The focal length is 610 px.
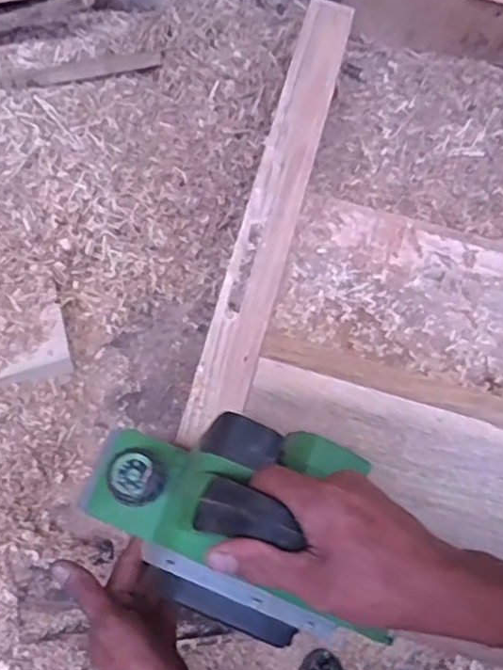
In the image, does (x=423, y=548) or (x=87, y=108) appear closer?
(x=423, y=548)

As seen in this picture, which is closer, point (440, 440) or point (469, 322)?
point (440, 440)

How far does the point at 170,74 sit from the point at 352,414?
0.403 metres

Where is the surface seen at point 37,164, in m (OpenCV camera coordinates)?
(-0.225, -0.173, 0.666)

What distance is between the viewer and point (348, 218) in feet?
2.439

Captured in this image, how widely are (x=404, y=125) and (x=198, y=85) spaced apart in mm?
261

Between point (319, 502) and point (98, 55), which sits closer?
point (319, 502)

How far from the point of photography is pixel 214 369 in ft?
1.798

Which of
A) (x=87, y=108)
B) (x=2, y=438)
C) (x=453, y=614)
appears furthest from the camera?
(x=87, y=108)

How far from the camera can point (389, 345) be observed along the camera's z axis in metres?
0.689

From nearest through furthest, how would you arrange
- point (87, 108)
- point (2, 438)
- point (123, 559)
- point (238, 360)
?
point (123, 559)
point (238, 360)
point (2, 438)
point (87, 108)

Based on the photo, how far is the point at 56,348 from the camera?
638 millimetres

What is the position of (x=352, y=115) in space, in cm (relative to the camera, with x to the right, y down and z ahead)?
(11.9, -25.4, 79.2)

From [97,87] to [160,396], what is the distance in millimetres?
329

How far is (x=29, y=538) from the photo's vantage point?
0.574 metres

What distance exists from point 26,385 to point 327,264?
35.6 centimetres

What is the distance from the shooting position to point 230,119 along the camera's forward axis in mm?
690

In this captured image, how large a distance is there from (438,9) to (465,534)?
569 millimetres

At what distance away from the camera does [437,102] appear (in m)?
0.788

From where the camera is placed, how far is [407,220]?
29.34 inches

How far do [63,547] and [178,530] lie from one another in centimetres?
23.4

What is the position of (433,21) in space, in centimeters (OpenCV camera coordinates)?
(20.1, -34.2, 76.2)

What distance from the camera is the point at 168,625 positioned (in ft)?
1.628
